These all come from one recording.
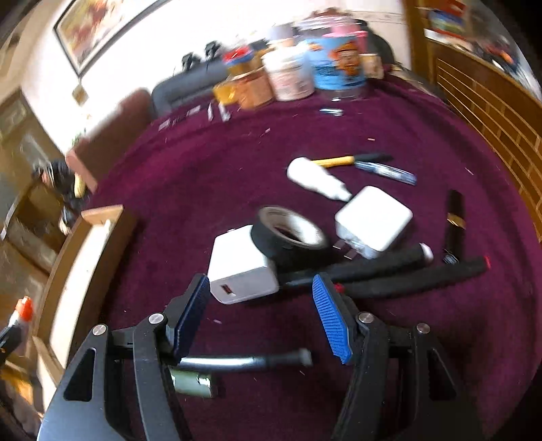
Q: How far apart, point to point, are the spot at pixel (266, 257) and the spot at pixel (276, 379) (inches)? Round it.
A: 4 in.
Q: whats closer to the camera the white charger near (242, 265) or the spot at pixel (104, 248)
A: The white charger near (242, 265).
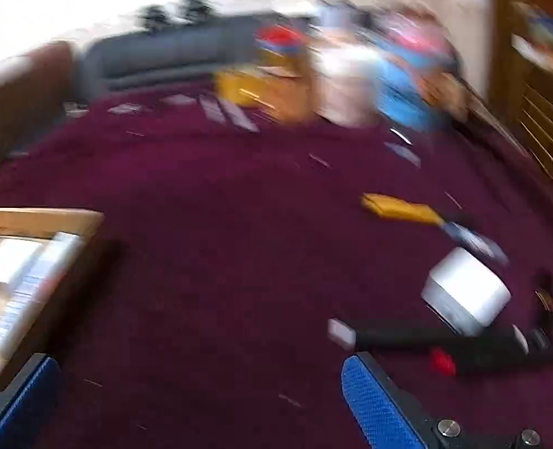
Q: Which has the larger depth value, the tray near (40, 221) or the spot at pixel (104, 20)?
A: The spot at pixel (104, 20).
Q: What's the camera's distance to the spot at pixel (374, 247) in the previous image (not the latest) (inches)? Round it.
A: 5 in.
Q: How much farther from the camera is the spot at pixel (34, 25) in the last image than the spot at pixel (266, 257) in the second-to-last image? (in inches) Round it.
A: 50 in.
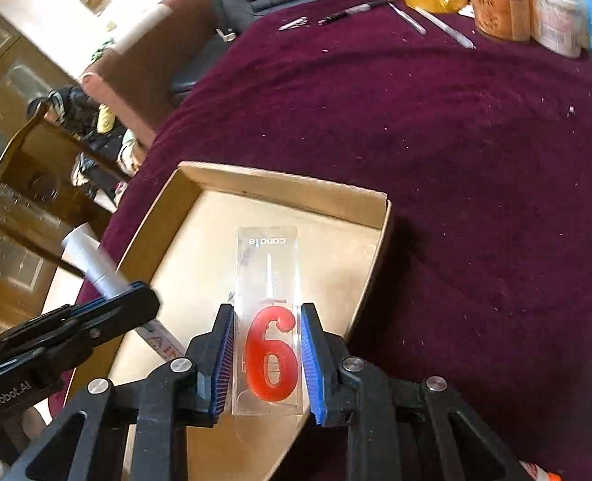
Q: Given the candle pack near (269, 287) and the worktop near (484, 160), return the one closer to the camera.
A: The candle pack.
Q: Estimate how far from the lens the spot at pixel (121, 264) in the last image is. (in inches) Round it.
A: 9 in.
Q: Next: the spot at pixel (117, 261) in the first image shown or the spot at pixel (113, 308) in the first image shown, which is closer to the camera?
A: The spot at pixel (113, 308) in the first image shown.
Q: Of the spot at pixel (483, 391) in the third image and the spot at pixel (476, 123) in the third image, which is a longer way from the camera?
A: The spot at pixel (476, 123) in the third image.
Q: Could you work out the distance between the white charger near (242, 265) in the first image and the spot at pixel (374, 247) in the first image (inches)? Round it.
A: 4 in.
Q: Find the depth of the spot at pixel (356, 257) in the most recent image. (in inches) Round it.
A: 7 in.
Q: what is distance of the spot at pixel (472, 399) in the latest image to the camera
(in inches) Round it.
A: 4 in.
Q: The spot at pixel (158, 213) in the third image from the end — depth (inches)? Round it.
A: 11 in.
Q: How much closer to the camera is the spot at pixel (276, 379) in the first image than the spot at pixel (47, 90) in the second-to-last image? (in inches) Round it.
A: 48 in.
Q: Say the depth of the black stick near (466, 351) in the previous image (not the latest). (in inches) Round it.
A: 7 in.
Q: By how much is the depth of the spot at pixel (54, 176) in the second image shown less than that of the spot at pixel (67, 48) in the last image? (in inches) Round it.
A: 43 in.
